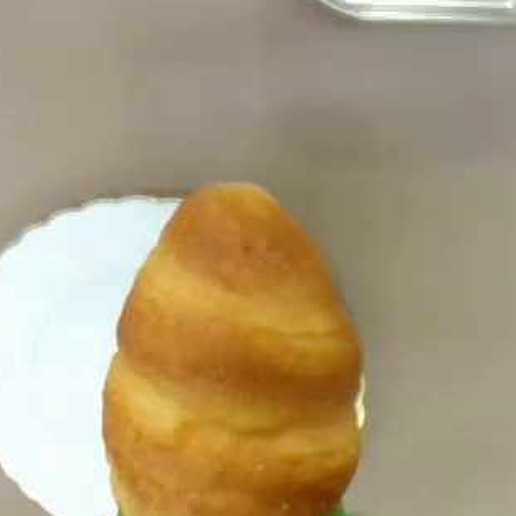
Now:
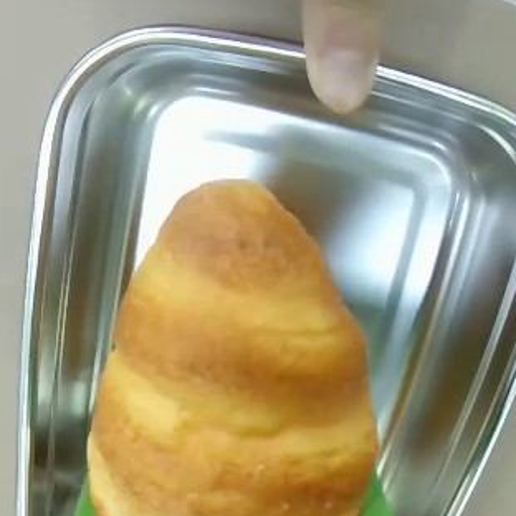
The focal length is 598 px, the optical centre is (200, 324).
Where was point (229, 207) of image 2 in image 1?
moved
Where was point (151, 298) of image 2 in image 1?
moved
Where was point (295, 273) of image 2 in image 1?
moved
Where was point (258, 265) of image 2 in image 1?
moved
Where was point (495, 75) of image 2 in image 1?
out of view
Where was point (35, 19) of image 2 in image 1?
out of view
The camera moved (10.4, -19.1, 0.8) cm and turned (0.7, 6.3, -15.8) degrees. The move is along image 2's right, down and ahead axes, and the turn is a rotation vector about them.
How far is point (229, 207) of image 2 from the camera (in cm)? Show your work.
In image 1: it moved, so can't triangulate
Depth by eye ≈ 9.5 cm
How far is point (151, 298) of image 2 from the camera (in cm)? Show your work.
In image 1: it moved, so can't triangulate
Depth by eye ≈ 9.9 cm
